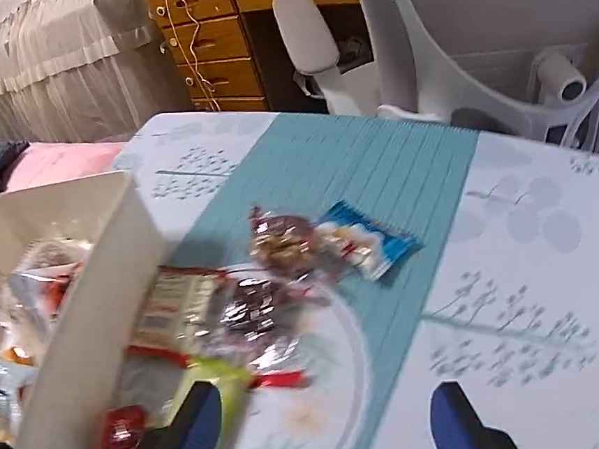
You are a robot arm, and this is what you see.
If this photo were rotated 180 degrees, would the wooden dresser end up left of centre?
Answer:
no
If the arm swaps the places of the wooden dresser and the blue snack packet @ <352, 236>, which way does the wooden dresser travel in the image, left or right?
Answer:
right
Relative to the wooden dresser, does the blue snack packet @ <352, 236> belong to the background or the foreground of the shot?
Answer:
the foreground
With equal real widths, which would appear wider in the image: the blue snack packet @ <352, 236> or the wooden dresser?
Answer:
the blue snack packet
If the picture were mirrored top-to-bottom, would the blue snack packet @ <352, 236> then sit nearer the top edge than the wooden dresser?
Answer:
yes
